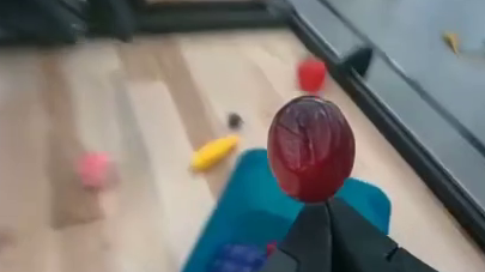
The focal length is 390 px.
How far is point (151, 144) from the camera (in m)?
0.39
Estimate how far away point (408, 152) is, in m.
0.45
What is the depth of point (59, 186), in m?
0.34
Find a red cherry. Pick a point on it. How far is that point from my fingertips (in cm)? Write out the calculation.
Where the fingertips would meet: at (325, 211), depth: about 10.9 cm
Red cherry: at (311, 139), depth: about 9.7 cm
Ahead = object depth - fingertip depth = 9.7 - 10.9 = -1.2 cm
Right of the fingertips: about -0.4 cm
Down from the fingertips: about -2.0 cm
Straight-line distance = sqrt(ahead^2 + right^2 + down^2) = sqrt((-1.2)^2 + (-0.4)^2 + (-2.0)^2) = 2.4 cm
